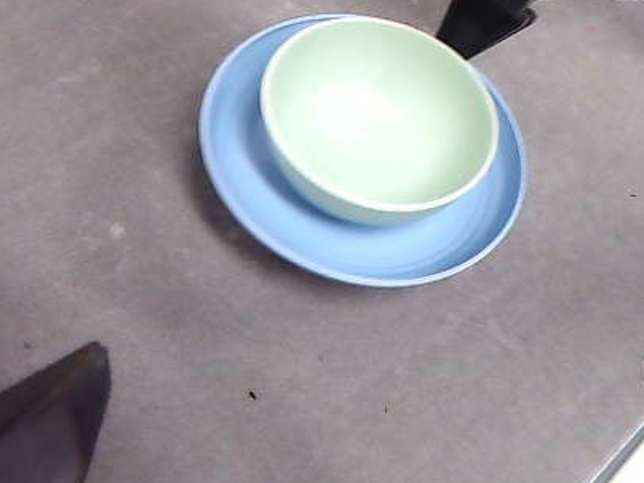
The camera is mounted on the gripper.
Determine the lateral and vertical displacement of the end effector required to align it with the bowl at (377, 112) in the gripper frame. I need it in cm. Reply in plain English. To center the bowl at (377, 112) on the tool axis, the gripper moves 0.3 cm left and 5.8 cm down.
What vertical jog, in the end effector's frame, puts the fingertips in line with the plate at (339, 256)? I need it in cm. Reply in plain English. The up/down offset of the plate at (339, 256) from the tool axis, in the gripper's frame, is 12.3 cm down.
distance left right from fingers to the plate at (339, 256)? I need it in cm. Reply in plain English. The side-to-side move that centers the gripper on the plate at (339, 256) is 2.6 cm left.
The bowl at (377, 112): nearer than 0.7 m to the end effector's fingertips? Yes.
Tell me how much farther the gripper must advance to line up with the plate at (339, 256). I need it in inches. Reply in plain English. Measured along the approach axis, the fingertips are short of the plate at (339, 256) by 11.4 in.
